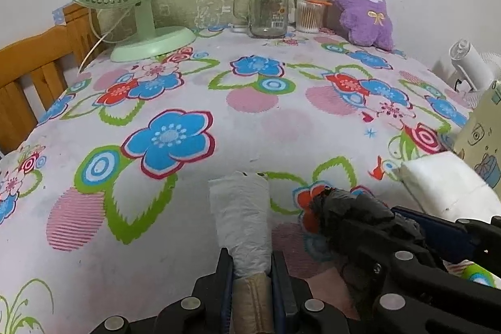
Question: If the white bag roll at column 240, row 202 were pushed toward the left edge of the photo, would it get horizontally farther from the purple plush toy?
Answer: Yes.

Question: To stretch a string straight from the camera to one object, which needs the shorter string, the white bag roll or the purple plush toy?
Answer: The white bag roll.

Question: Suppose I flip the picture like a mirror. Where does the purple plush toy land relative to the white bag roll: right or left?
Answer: Left.

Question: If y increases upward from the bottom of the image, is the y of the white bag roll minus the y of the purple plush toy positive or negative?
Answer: Negative.

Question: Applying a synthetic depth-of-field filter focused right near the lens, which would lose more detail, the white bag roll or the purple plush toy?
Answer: The purple plush toy.

